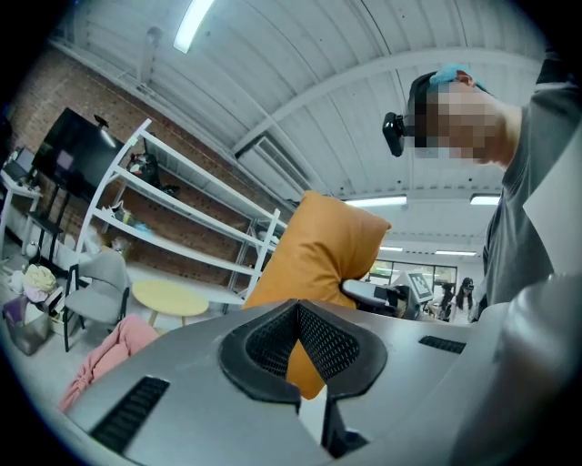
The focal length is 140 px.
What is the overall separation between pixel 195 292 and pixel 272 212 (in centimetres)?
223.4

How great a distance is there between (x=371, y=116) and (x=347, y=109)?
28.8 cm

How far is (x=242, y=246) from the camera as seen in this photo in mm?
2423

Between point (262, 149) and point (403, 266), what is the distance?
647.6 centimetres

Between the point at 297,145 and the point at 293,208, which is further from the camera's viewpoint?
the point at 293,208

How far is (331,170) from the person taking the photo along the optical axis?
2.271m

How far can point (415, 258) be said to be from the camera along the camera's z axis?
4.532 meters

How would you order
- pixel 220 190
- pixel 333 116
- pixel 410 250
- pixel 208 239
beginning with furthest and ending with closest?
1. pixel 410 250
2. pixel 208 239
3. pixel 220 190
4. pixel 333 116

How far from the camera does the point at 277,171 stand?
225.6cm

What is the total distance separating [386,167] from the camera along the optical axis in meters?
1.778

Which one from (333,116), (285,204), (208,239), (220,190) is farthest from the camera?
(285,204)

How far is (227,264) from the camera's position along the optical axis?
1.632 m

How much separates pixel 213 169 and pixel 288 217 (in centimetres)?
198.9

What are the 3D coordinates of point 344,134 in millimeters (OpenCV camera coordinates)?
(671, -1317, 1552)

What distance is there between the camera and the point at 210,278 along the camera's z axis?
2.013m

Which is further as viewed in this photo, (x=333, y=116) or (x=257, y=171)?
(x=257, y=171)

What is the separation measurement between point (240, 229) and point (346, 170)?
7.080 feet

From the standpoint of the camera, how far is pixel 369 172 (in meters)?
2.012

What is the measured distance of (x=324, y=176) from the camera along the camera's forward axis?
2.465 m

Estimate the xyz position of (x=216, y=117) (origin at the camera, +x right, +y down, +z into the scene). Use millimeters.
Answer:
(-1252, -1863, 1671)

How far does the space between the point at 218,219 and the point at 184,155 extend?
1198 mm

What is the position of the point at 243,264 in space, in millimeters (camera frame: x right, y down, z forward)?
(-938, 592, 2419)
